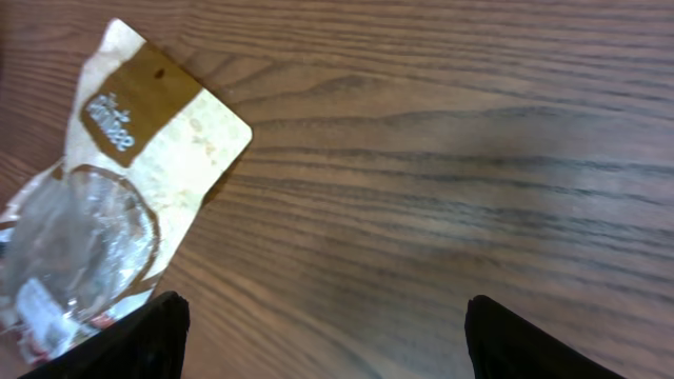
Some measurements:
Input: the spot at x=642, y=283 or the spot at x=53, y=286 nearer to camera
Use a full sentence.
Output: Between the spot at x=642, y=283 and the spot at x=53, y=286, the lens is nearest to the spot at x=642, y=283.
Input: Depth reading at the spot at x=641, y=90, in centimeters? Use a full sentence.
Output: The estimated depth of the spot at x=641, y=90 from the camera is 11.6 cm.
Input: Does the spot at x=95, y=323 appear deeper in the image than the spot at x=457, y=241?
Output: yes
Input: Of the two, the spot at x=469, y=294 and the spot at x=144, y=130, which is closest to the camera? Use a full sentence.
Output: When the spot at x=469, y=294 and the spot at x=144, y=130 are compared by distance to the camera, the closer is the spot at x=469, y=294.
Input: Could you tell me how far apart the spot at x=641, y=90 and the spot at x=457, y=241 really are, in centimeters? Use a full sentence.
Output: Measured in 3D, the distance from the spot at x=641, y=90 to the spot at x=457, y=241 is 8.2 cm.
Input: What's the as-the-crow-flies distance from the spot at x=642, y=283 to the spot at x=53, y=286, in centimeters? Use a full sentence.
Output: The spot at x=642, y=283 and the spot at x=53, y=286 sit about 30.2 cm from each other.
